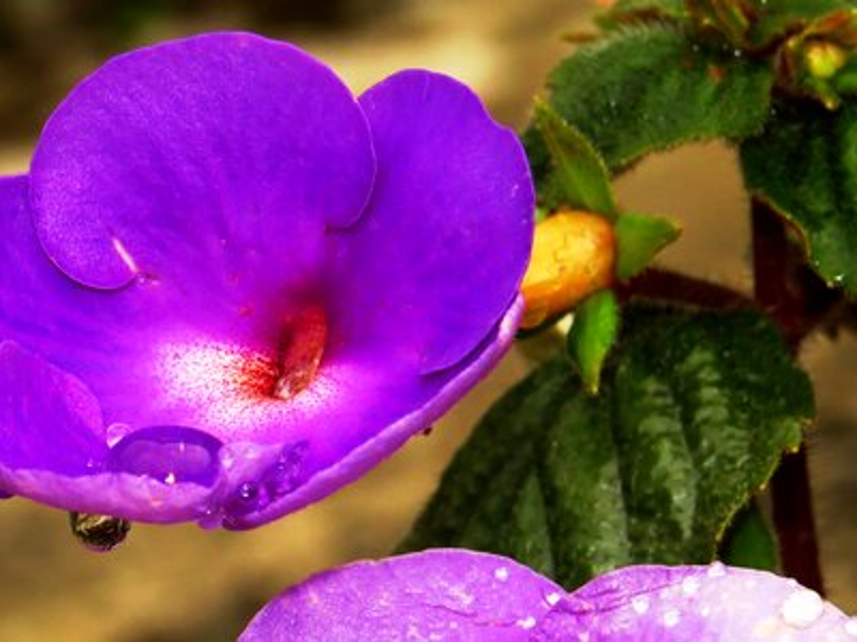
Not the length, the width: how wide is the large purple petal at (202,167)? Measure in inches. approx. 0.9 in
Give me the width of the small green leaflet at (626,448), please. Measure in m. approx. 0.018 m
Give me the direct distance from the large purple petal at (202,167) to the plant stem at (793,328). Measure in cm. approx. 5.5 cm
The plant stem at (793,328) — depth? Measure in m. approx. 0.253 m
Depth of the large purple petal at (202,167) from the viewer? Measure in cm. approx. 22.4 cm
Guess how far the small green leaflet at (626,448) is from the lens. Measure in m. approx. 0.247 m
